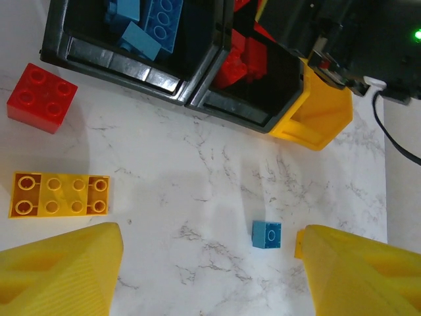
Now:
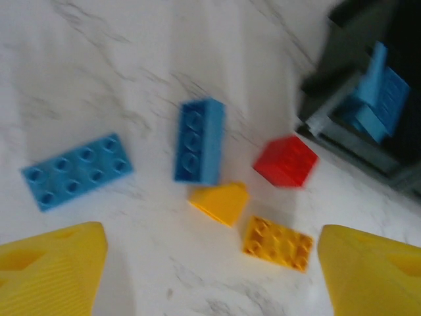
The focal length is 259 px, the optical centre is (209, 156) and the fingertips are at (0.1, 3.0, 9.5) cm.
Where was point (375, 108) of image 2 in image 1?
[141, 24]
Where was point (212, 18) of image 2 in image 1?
out of view
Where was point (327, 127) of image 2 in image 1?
[75, 47]
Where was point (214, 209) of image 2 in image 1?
out of view
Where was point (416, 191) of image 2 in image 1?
[209, 104]
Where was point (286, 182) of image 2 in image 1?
[41, 122]
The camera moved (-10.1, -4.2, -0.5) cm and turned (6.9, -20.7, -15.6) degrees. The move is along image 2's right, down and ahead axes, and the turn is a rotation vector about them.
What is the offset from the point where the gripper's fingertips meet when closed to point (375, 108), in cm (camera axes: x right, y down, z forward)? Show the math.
In image 1: (141, 24)
Lens distortion: small
With the camera's turn undone = (141, 24) rotated by (-6.9, 20.7, 15.6) degrees = (268, 61)
Parallax in x = 268 - 375 = -107 px
Pixels from centre = 268 - 209 = 59 px
Depth = (focal length * move right - pixels from centre * move ahead) / parallax = (259 * (-10.1) - 59 * (-0.5)) / (-107) = (-2615.9 - (-29.5)) / (-107) = -2586.4 / (-107) = 24.2 cm
Right of the camera: about 15.7 cm
Down from the camera: about -4.5 cm
Offset = (right, down, depth) - fingertips = (15.7, -4.5, 24.2) - (0.1, 3.0, 9.5) = (15.6, -7.5, 14.7) cm
If I closed now, would that point be between the fingertips? no
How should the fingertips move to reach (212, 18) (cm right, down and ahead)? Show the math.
In image 1: out of view, so can't triangulate
Depth: about 23.2 cm
Right of the camera: about 0.2 cm
Down from the camera: about -12.5 cm
Offset = (right, down, depth) - fingertips = (0.2, -12.5, 23.2) - (0.1, 3.0, 9.5) = (0.1, -15.5, 13.7) cm
If I closed now, would that point be between the fingertips? no
